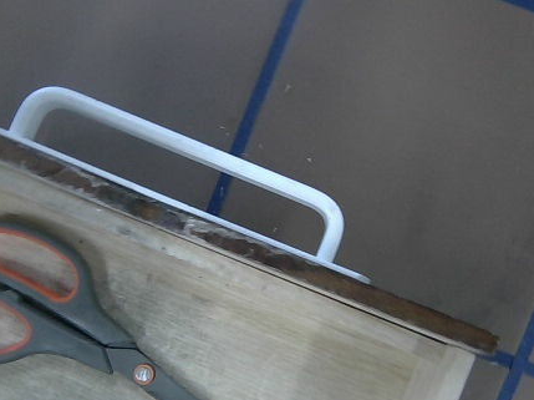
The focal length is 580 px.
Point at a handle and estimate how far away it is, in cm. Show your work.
Position in the image: (13, 253)
Endpoints: (40, 303), (71, 248)
Apparent span = sqrt((71 - 40)^2 + (303 - 248)^2) = 63 px
True span: about 3.3 cm
Distance from the camera = focal length * true span / apparent span = 580 * 3.3 / 63 = 30.4 cm
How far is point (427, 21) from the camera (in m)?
0.400
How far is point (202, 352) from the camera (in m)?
0.306
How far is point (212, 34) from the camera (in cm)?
40.9
